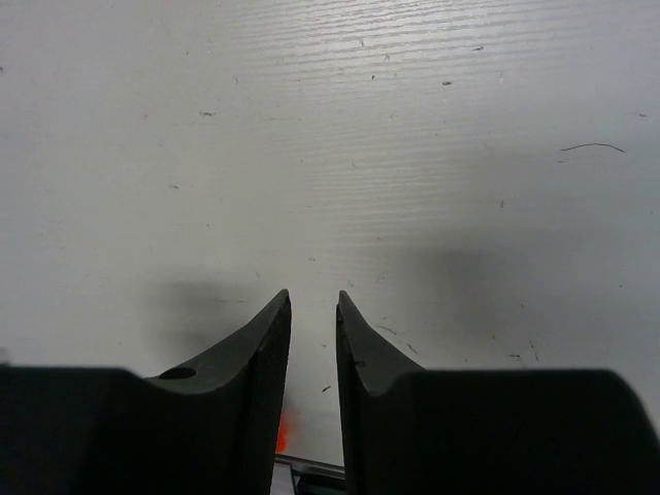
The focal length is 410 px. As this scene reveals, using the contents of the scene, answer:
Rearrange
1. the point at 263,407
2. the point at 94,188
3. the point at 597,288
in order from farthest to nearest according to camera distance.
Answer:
the point at 94,188, the point at 597,288, the point at 263,407

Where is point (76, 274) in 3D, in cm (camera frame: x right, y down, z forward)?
(-22.8, 1.9, 36.0)

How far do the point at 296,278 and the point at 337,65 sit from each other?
143 mm

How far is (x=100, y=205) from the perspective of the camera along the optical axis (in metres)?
0.322

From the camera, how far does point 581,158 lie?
0.211 meters

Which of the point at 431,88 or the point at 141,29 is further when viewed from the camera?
the point at 141,29

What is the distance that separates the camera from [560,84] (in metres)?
0.201

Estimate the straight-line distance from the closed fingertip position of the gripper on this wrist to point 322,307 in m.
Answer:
0.146

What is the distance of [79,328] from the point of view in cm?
38.7

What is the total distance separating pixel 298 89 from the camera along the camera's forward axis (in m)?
0.241

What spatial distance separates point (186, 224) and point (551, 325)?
26.0cm

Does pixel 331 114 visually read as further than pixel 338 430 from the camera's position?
No

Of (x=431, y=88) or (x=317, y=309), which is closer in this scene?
(x=431, y=88)

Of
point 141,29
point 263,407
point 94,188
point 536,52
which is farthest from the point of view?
point 94,188

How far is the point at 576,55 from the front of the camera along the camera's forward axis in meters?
0.195

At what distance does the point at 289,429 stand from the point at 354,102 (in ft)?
0.896

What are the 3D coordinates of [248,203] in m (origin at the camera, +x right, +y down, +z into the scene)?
(-0.057, -0.035, 0.281)

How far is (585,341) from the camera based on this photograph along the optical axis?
24.5 cm

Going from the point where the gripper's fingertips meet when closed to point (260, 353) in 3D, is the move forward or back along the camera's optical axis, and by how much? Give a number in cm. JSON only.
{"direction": "back", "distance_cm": 5.3}

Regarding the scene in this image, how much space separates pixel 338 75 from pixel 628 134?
154 mm

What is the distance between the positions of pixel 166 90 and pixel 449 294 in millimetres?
230

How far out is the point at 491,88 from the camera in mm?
211

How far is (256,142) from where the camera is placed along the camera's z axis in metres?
0.262

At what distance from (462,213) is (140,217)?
0.238m

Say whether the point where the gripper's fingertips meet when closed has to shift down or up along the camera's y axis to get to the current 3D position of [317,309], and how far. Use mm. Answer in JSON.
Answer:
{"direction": "down", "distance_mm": 24}

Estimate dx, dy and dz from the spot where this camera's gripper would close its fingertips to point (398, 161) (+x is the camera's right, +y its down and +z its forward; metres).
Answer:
(0.047, -0.071, 0.090)

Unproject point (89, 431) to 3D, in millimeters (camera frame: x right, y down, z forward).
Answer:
(-21, 16, 35)
